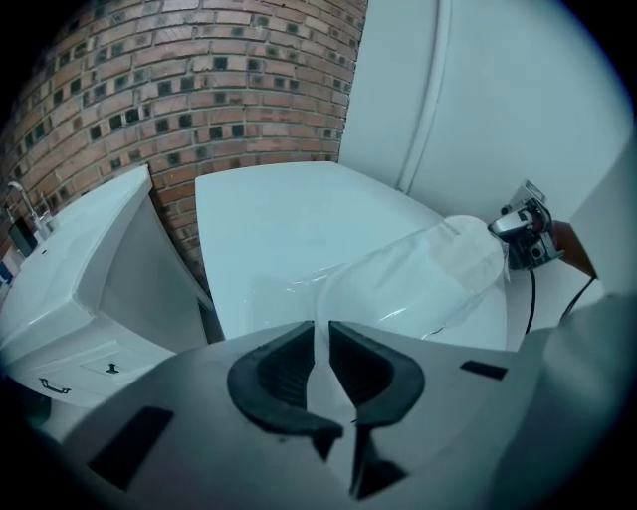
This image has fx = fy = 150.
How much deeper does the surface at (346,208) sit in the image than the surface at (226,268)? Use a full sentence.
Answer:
The depth gap between the surface at (226,268) and the farther surface at (346,208) is 15.5 cm.
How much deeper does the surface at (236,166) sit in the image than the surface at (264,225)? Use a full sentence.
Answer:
The depth gap between the surface at (264,225) and the farther surface at (236,166) is 25.5 cm.
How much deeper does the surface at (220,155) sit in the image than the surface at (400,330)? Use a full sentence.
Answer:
The depth gap between the surface at (400,330) and the farther surface at (220,155) is 29.0 cm.
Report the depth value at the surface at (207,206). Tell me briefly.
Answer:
The depth of the surface at (207,206) is 26.0 cm.
